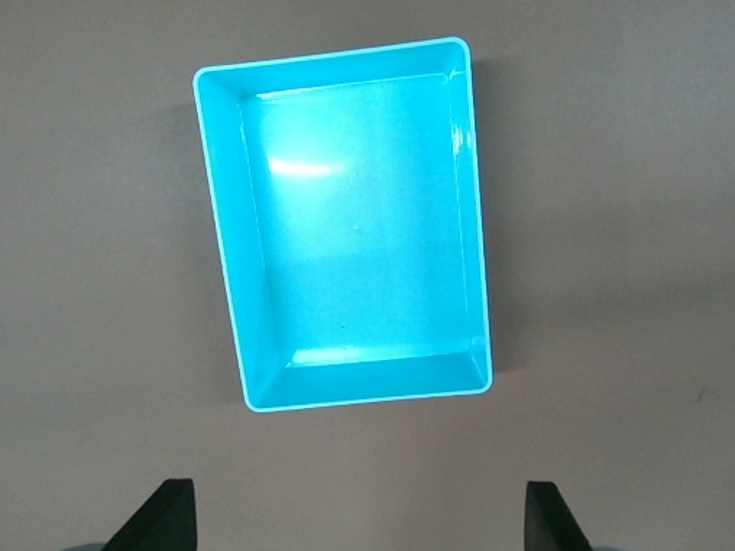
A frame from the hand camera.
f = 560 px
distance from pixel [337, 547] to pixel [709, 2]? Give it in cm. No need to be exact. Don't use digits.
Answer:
Seventy-three centimetres
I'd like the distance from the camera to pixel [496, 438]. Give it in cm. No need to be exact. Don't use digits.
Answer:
Sixty-four centimetres
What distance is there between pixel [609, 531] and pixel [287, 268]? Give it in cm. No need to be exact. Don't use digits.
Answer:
Fifty centimetres
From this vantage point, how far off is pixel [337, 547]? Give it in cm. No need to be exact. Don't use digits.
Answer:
Sixty-eight centimetres
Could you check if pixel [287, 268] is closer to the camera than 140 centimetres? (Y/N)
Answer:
Y
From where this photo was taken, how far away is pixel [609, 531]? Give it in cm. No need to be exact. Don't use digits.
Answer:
Sixty-five centimetres
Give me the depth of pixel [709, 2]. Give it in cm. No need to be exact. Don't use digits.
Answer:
Fifty-five centimetres
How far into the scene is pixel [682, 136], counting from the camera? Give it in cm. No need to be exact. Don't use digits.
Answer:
Fifty-seven centimetres
